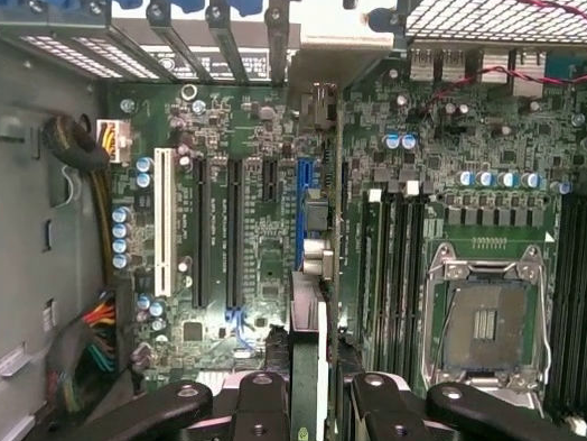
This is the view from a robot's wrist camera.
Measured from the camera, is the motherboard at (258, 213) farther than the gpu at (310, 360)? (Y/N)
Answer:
Y.
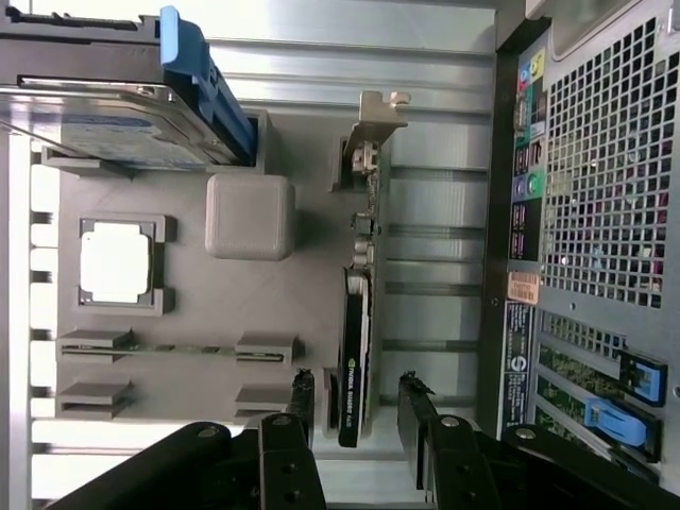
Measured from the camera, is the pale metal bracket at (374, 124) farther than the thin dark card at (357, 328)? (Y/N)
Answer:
N.
